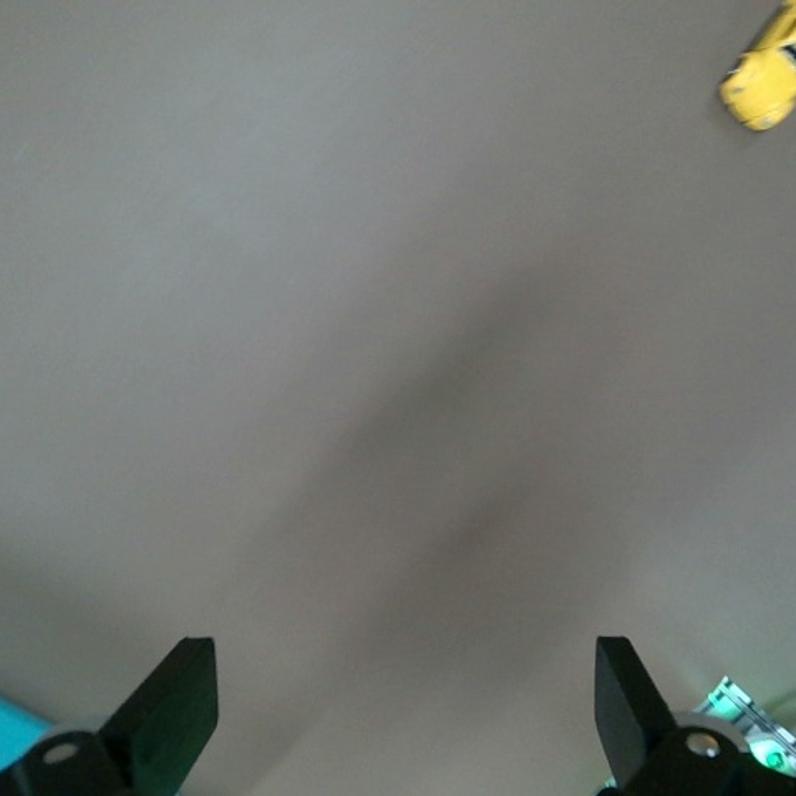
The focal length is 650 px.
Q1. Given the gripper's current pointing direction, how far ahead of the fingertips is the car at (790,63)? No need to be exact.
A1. 11 in

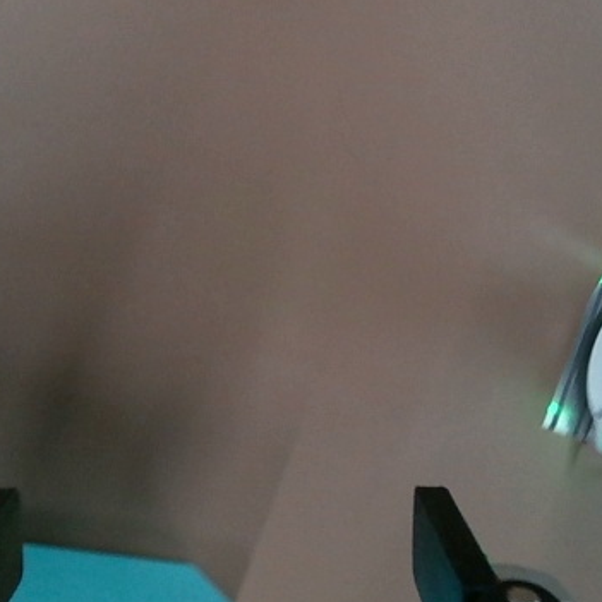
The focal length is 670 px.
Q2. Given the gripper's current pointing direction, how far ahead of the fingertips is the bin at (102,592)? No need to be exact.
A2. 7 in

